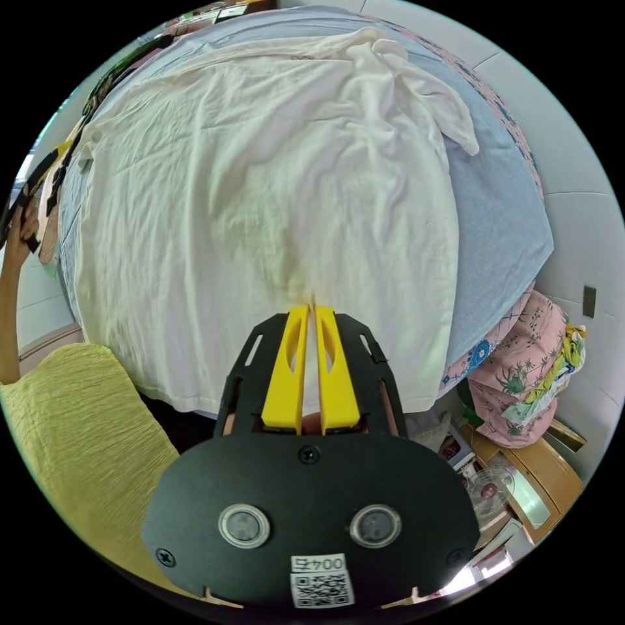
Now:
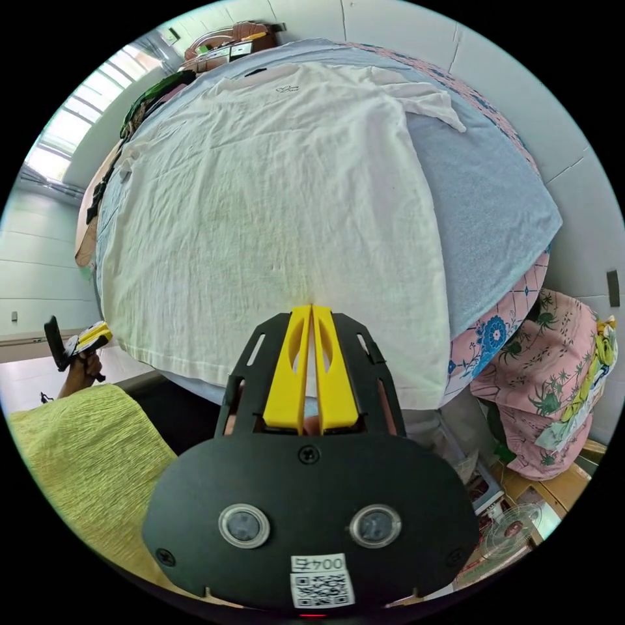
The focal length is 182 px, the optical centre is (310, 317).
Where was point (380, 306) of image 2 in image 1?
[408, 347]
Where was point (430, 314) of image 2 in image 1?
[441, 349]
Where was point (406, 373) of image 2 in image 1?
[417, 391]
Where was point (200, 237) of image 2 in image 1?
[214, 269]
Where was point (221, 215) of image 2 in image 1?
[241, 241]
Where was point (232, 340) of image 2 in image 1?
hidden
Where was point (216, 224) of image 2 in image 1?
[235, 252]
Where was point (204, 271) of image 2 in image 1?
[229, 313]
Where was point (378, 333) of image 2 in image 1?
[403, 367]
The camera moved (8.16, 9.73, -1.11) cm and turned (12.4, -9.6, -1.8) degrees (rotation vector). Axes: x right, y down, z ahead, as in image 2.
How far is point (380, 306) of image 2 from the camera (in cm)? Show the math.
Same point in image 1: (408, 347)
Lens distortion: too large to triangulate
Depth ~ 18.7 cm
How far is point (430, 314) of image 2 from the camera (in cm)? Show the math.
Same point in image 1: (441, 349)
Lens distortion: too large to triangulate
Depth ~ 17.9 cm
